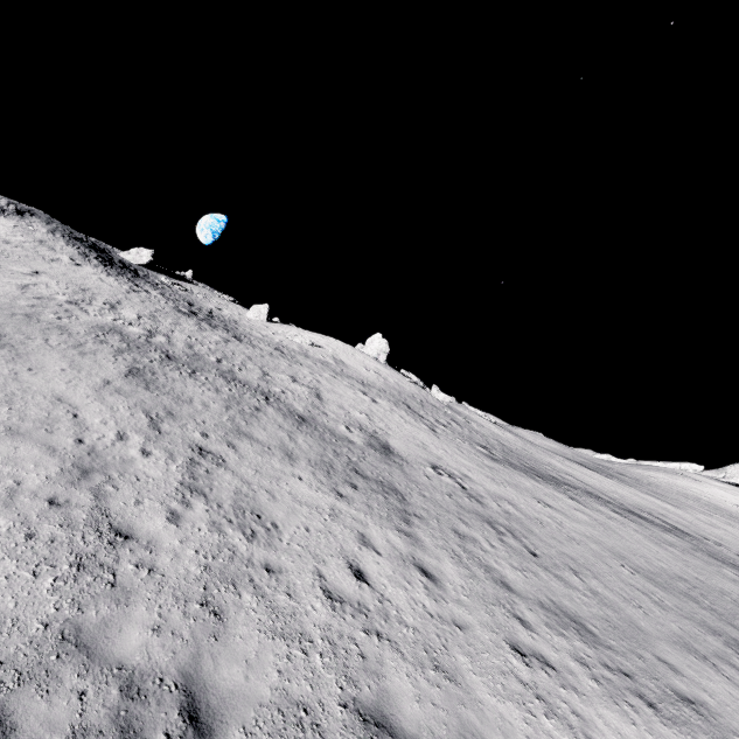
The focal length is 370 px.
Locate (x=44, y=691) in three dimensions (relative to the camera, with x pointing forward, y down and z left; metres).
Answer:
(4.13, 3.57, 3.59)

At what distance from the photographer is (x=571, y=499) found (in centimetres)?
2189

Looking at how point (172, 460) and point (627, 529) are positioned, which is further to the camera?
point (627, 529)

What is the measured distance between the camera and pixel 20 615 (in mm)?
4798

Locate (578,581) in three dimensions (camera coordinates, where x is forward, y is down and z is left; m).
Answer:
(11.78, 6.70, -6.57)

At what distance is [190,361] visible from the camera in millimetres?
18637

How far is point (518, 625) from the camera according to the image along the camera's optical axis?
28.2ft

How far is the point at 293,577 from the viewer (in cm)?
739

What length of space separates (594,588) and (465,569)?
16.5 feet

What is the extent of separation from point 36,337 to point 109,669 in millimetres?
13863

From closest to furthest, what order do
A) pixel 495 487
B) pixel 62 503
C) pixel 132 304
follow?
pixel 62 503 < pixel 495 487 < pixel 132 304

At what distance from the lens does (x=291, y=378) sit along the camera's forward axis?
23352 mm

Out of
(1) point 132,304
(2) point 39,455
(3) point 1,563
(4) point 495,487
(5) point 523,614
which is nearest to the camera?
(3) point 1,563

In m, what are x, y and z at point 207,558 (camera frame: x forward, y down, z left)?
(7.00, 3.55, 3.04)

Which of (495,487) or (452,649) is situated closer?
(452,649)

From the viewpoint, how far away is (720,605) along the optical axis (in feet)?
47.3

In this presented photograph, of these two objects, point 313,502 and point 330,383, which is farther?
point 330,383

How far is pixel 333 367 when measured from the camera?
33806mm

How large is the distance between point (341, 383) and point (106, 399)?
18041 millimetres

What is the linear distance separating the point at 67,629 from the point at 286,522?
463 cm

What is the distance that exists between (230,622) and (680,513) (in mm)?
42688

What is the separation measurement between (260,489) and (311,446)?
4.28 meters

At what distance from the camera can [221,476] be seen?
988cm
